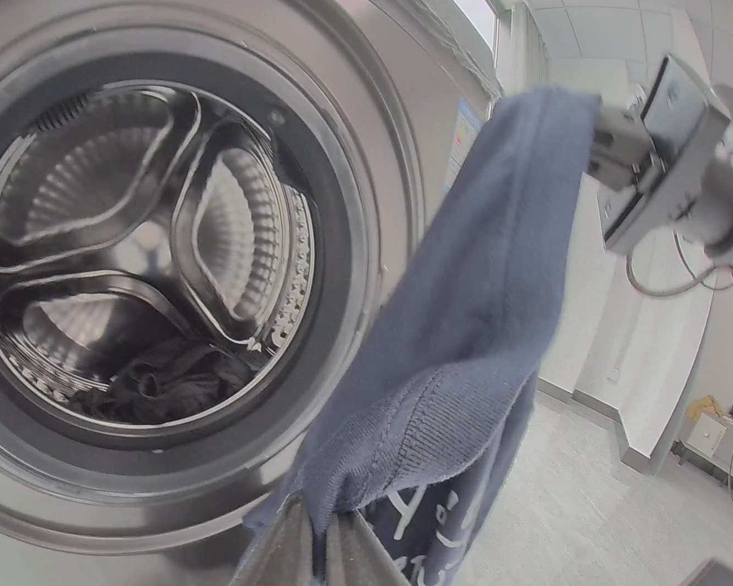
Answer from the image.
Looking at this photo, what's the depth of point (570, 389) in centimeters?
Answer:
192.9 centimetres
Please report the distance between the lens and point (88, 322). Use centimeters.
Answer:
29.5 centimetres
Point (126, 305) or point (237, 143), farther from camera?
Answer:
Point (237, 143)
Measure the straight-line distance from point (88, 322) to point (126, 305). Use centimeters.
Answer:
6.7 centimetres
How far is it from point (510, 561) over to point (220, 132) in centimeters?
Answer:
103.0 centimetres
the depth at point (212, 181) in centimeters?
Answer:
39.6 centimetres
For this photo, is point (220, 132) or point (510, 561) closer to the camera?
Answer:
Point (220, 132)
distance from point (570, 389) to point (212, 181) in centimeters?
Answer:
253.8 centimetres
